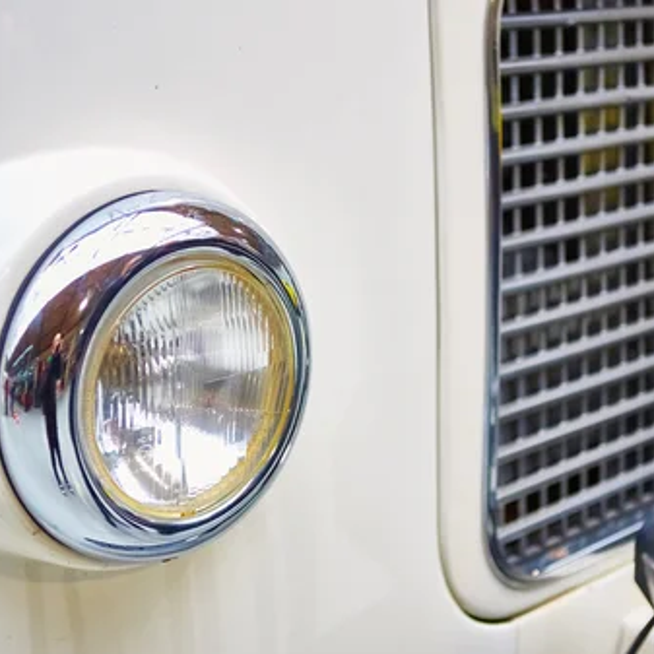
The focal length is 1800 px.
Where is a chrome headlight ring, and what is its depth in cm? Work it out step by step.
Pixel: (70, 336)
Edge pixels: (63, 542), (175, 193)
Apparent size = √((175 - 63)² + (542 - 193)²) = 367 px
Real size ≈ 23.0 cm
Depth = focal length × real size / apparent size = 1800 × 23.0 / 367 = 112.8 cm
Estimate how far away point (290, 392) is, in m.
1.24
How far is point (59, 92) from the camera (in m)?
1.21
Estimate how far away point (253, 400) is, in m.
1.22
